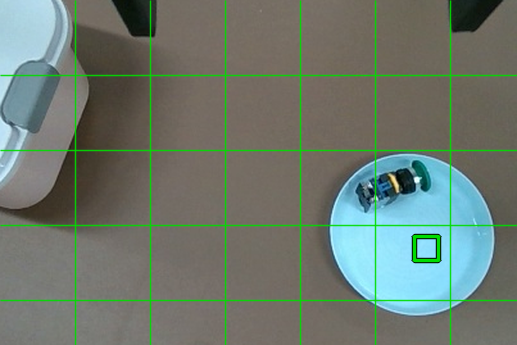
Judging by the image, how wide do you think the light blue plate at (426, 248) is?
0.188 meters
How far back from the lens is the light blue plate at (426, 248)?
0.573 meters
